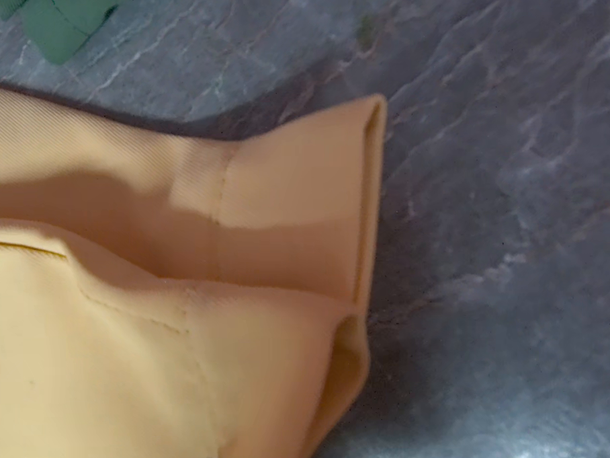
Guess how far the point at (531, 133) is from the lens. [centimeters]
About 12.0 cm.
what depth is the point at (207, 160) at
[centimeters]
About 12.6 cm.
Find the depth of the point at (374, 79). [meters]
About 0.124 m.
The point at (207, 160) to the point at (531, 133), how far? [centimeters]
About 8.1 cm.
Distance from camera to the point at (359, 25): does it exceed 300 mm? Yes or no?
No.
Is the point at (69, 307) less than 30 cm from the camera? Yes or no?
Yes.
